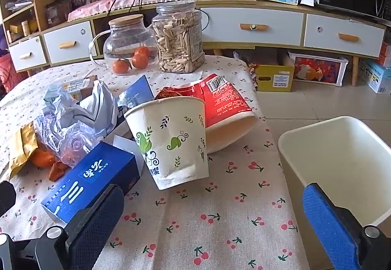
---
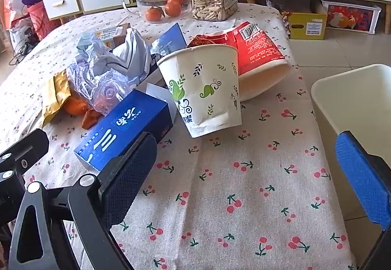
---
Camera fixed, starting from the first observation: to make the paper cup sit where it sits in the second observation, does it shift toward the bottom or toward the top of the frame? Toward the top.
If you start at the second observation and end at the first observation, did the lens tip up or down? Up.
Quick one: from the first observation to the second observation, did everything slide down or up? Up.
